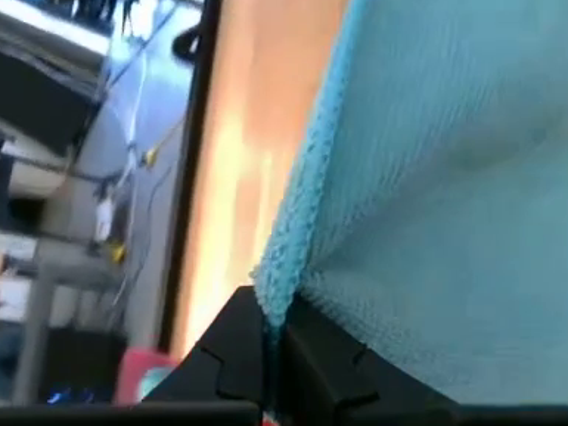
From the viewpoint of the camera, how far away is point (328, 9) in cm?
45.8

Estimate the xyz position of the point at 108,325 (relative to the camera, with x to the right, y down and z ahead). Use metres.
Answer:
(-1.212, 0.773, 3.137)

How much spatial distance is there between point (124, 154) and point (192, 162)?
344.5 cm

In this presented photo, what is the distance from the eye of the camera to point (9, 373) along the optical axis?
115.01 inches

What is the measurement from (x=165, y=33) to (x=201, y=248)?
11.589 feet

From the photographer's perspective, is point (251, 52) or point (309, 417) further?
point (251, 52)

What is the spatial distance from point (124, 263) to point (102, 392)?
0.891 metres

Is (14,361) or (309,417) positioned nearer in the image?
(309,417)

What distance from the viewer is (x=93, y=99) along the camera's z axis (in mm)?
4460

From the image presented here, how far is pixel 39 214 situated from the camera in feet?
12.093

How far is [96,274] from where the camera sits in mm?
3359

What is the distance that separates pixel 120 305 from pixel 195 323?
2881mm

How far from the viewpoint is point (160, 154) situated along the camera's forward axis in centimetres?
321.4

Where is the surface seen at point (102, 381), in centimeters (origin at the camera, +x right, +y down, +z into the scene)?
(-115.8, 107.6, 288.0)

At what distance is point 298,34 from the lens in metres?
0.490

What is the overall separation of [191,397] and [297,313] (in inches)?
1.40

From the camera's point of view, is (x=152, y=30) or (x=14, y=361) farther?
(x=152, y=30)

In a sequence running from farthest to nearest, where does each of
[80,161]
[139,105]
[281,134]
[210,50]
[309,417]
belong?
[80,161] → [139,105] → [210,50] → [281,134] → [309,417]

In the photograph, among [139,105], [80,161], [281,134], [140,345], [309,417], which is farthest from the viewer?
[80,161]

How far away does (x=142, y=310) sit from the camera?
111.98 inches

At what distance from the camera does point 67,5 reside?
8.094 feet

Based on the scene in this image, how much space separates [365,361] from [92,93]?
4882mm

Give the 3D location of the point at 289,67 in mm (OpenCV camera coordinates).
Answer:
(4, -145, 487)
